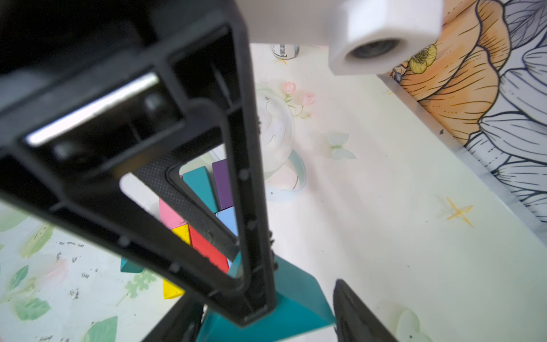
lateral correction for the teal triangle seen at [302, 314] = right
